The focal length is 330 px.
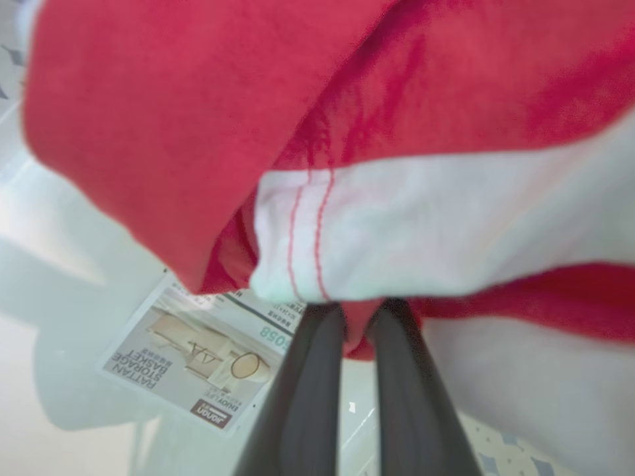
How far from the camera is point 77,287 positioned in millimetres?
125

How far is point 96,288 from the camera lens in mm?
129

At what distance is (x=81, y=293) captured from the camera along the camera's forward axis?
126mm

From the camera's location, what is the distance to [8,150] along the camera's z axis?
102 mm

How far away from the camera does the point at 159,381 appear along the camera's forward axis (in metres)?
0.145

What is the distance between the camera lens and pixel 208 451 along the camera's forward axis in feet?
0.515

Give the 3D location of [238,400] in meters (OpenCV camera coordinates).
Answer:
(-0.036, 0.075, 0.153)

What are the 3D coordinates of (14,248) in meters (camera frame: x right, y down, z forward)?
(-0.102, 0.004, 0.114)

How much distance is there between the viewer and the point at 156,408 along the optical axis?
0.147m

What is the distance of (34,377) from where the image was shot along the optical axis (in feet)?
0.413

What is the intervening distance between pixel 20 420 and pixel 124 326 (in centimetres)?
4.9

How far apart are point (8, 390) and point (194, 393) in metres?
0.066

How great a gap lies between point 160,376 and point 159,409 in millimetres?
16

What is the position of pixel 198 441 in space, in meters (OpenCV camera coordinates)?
(-0.054, 0.094, 0.155)

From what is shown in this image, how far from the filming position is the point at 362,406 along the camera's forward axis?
16.6 cm
